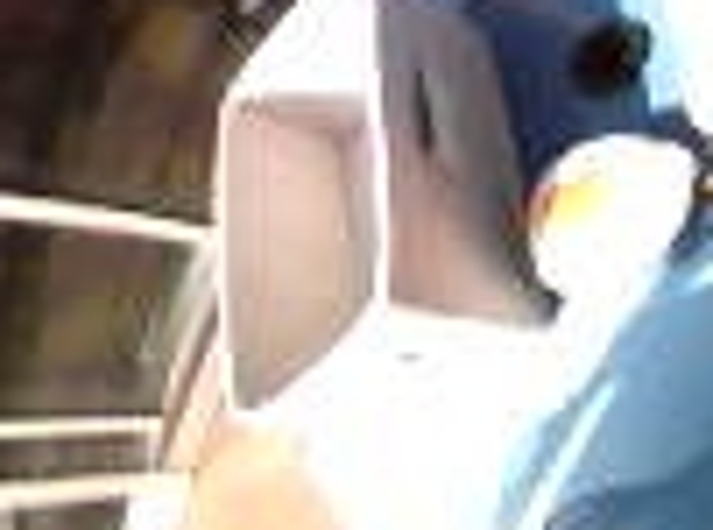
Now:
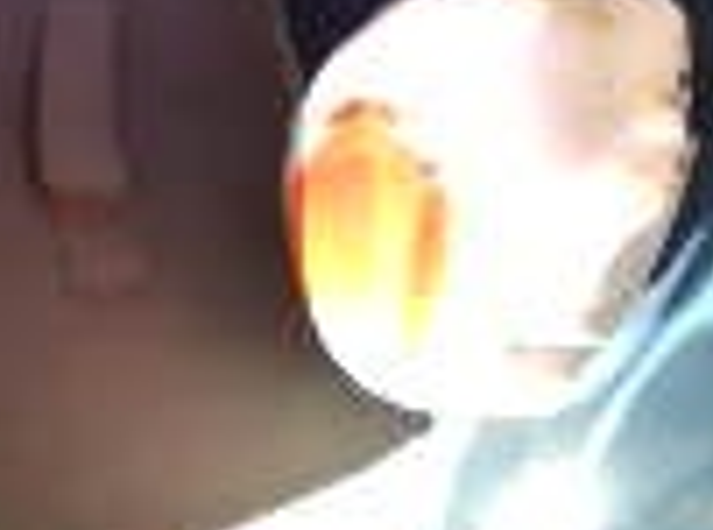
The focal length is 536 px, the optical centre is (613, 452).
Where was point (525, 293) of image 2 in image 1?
[638, 231]
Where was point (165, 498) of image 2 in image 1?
[458, 287]
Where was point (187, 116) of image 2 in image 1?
[476, 150]
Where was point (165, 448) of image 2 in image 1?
[461, 270]
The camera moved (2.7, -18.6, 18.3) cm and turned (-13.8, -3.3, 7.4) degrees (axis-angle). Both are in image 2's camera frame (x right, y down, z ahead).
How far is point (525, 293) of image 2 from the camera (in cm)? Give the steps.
Same point in image 1: (638, 231)
Lens distortion: too large to triangulate
Estimated depth ≈ 10.1 cm
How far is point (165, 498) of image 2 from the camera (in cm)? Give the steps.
Same point in image 1: (458, 287)
Lens distortion: too large to triangulate
Estimated depth ≈ 12.6 cm
